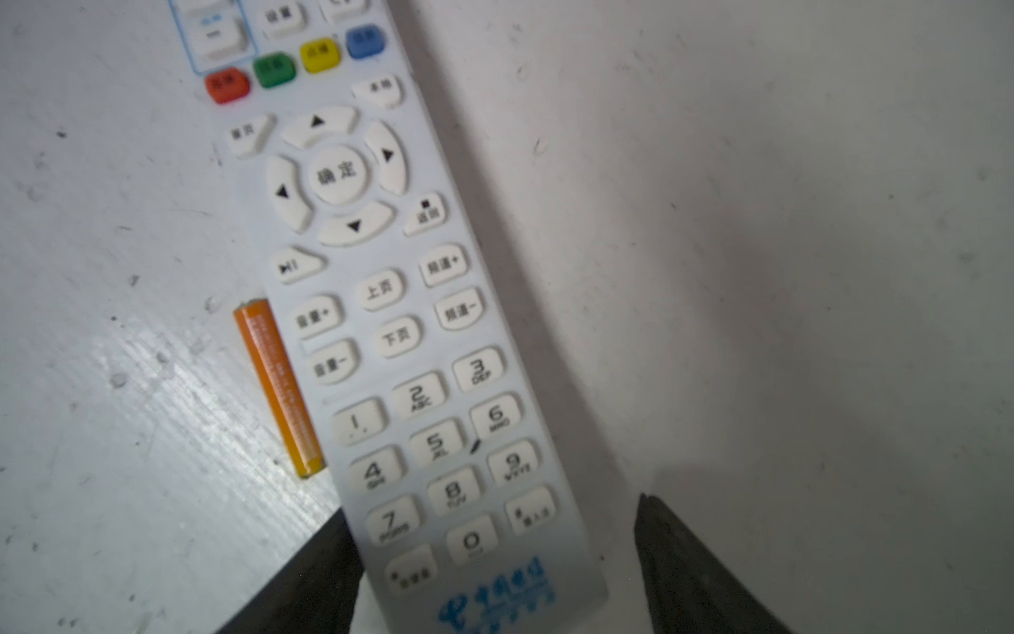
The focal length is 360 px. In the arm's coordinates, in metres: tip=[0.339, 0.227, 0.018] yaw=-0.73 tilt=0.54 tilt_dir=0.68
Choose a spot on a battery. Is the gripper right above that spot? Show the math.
Battery: pixel (255, 320)
Where the gripper would land: (501, 514)
Gap right in the image ≈ -0.061 m
Gap up in the image ≈ 0.049 m
Image right, in the arm's axes = (cos(yaw), sin(yaw)) = (cos(-0.73), sin(-0.73)) = (0.745, -0.667)
Image up, in the arm's axes = (-sin(yaw), cos(yaw)) = (0.667, 0.745)
Move = gap right · image right + gap up · image up = -0.061 · (0.745, -0.667) + 0.049 · (0.667, 0.745) = (-0.013, 0.077) m
Target = tip + move = (0.339, 0.227) + (-0.013, 0.077) = (0.326, 0.304) m
Distance to move = √((-0.013)² + 0.077²) = 0.078 m
Lined up (within 0.02 m)? 0.078 ≥ 0.02, so no
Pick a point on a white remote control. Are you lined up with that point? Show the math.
White remote control: pixel (456, 496)
Where the gripper would land: (501, 514)
Gap right in the image ≈ -0.011 m
Gap up in the image ≈ 0.013 m
Image right, in the arm's axes = (cos(yaw), sin(yaw)) = (cos(-0.73), sin(-0.73)) = (0.745, -0.667)
Image up, in the arm's axes = (-sin(yaw), cos(yaw)) = (0.667, 0.745)
Move = gap right · image right + gap up · image up = -0.011 · (0.745, -0.667) + 0.013 · (0.667, 0.745) = (0.000, 0.017) m
Target = tip + move = (0.339, 0.227) + (0.000, 0.017) = (0.339, 0.244) m
Distance to move = √(0.000² + 0.017²) = 0.017 m
Lined up (within 0.02 m)? 0.017 < 0.02, so yes
